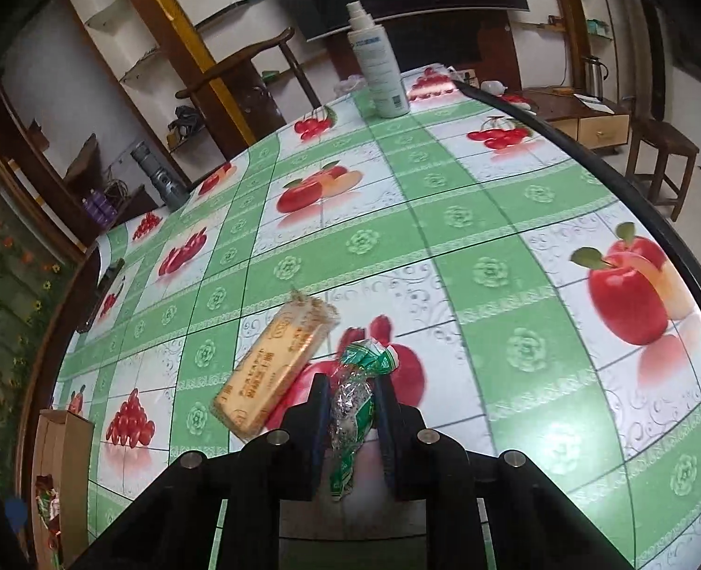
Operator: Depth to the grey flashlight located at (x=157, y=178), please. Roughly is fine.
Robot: 41 cm.
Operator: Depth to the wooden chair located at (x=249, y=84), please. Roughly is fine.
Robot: 79 cm.
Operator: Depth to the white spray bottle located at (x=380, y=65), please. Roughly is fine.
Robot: 28 cm.
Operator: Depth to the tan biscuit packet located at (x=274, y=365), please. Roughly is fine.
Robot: 15 cm.
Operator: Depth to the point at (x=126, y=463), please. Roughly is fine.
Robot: 15 cm.
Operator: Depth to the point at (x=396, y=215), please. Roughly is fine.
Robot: 20 cm.
